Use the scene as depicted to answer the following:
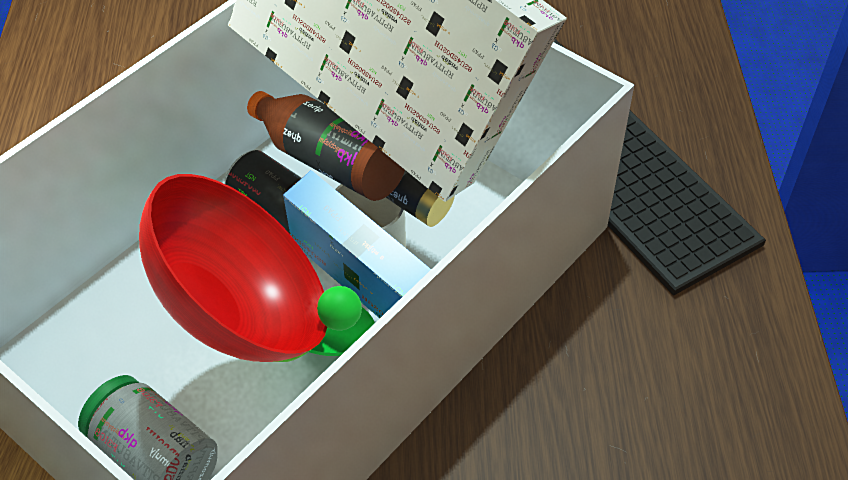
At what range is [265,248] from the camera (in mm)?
1052

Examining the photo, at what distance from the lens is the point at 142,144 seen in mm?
1164

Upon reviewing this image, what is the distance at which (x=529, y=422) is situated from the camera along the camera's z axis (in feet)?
3.595

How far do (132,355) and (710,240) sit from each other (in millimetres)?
634

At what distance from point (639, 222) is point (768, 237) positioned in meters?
0.147

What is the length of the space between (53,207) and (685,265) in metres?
0.664

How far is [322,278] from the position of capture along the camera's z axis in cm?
120.6

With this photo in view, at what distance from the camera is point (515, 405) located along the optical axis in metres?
1.108

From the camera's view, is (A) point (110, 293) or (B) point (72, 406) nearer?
(B) point (72, 406)

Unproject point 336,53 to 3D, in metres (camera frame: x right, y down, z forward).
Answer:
(-0.084, -0.178, 1.054)

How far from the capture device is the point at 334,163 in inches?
43.20

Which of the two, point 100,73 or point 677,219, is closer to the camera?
point 677,219

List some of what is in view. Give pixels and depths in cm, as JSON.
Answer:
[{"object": "bottle", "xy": [326, 143], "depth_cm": 110.2}, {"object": "bowl", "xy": [229, 271], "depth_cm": 103.4}]

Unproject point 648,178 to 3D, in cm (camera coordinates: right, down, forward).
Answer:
(25.9, -7.1, 127.4)

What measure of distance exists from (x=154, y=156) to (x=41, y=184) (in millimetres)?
144

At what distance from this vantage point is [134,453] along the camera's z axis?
0.998 metres

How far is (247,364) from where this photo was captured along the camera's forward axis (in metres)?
1.137
